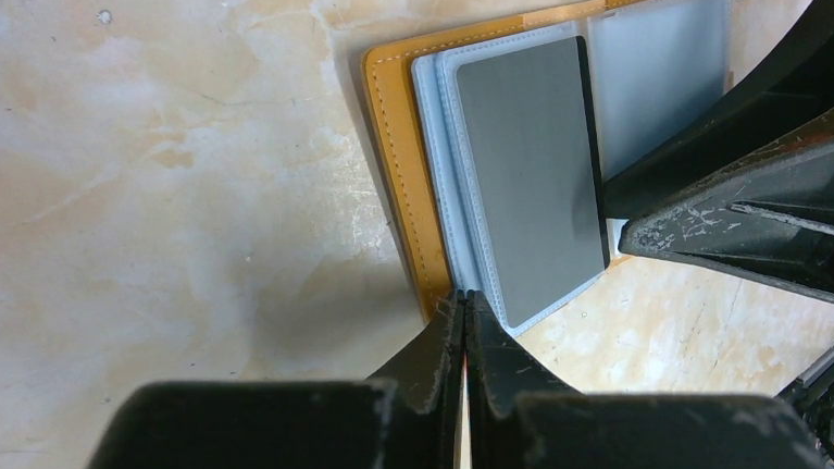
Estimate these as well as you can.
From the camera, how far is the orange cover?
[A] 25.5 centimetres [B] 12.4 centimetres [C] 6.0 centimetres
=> B
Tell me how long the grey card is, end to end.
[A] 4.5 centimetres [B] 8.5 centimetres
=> B
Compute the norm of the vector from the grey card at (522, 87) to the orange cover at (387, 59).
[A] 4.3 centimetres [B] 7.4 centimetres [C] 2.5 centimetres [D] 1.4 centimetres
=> A
